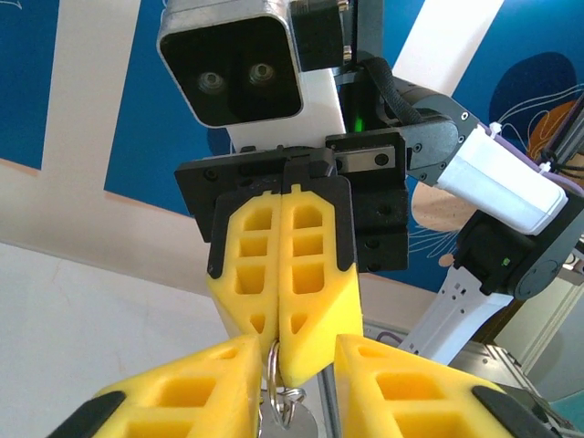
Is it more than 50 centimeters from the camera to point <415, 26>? Yes
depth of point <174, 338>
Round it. 60 centimeters
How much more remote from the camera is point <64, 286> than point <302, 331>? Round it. 51 centimeters
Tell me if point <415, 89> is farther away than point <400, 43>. No
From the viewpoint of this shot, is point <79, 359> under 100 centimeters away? Yes
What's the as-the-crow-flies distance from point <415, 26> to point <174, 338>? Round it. 66 centimeters
